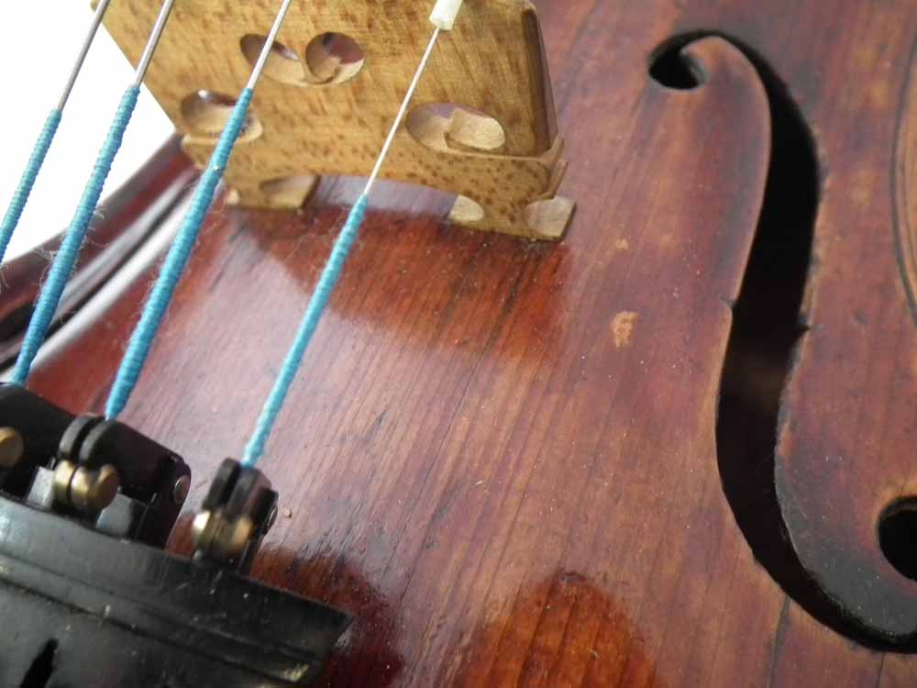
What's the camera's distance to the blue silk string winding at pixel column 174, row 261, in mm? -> The camera is 138 mm from the blue silk string winding at pixel column 174, row 261.
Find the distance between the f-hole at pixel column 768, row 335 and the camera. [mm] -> About 169 mm from the camera.
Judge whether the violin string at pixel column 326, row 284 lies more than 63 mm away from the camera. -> yes
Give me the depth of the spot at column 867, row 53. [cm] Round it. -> Approximately 17 cm.
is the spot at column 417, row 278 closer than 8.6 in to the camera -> yes
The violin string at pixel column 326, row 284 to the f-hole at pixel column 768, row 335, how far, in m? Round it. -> 0.06 m
